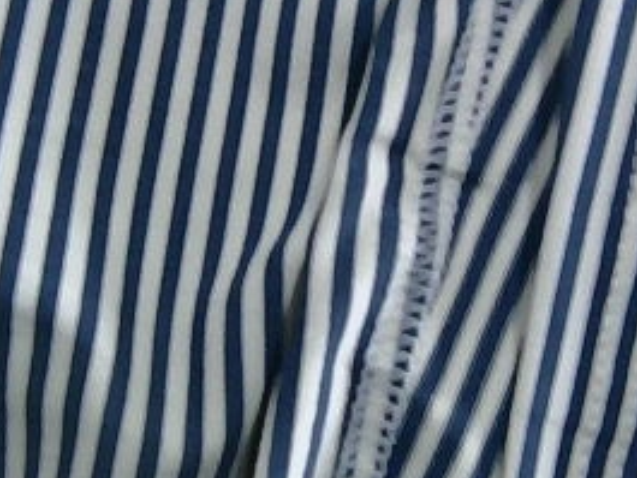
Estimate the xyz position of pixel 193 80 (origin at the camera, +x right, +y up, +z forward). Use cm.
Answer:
(-2.0, 2.5, 17.8)

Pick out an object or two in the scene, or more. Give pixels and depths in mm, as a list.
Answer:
- hem ridge (397, 337): 166 mm

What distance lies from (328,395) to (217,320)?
2.1cm

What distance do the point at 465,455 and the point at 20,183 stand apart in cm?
7.9

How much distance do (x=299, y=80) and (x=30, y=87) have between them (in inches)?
1.67

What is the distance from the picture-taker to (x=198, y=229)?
17.3cm

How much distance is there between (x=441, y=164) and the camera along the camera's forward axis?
0.571 feet

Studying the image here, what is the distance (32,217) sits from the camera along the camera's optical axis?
0.17 m

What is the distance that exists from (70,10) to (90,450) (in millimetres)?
69

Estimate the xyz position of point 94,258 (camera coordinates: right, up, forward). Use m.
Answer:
(-0.034, -0.003, 0.170)

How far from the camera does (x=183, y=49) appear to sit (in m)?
0.18

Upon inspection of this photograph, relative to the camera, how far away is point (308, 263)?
6.52 inches

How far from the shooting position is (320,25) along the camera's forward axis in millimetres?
180

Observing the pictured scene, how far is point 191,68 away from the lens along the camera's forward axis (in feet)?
0.58

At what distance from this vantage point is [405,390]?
164 mm
